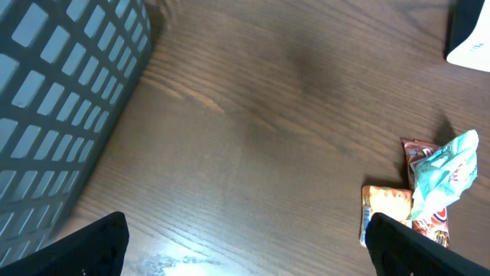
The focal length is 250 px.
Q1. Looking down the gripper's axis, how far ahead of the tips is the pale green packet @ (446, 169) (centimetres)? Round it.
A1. The approach depth from the fingertips to the pale green packet @ (446, 169) is about 17 cm.

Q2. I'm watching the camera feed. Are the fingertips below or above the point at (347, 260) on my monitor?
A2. In the image, the fingertips are above the point at (347, 260).

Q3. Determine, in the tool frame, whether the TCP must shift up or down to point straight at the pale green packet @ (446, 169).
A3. For pointing at the pale green packet @ (446, 169), the required vertical shift in the gripper's own frame is down.

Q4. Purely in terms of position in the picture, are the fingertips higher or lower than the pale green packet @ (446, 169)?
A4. In the picture, the fingertips appear lower than the pale green packet @ (446, 169).

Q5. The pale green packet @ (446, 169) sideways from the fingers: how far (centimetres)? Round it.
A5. With respect to the gripper tips, the lateral displacement of the pale green packet @ (446, 169) is 24 cm to the right.

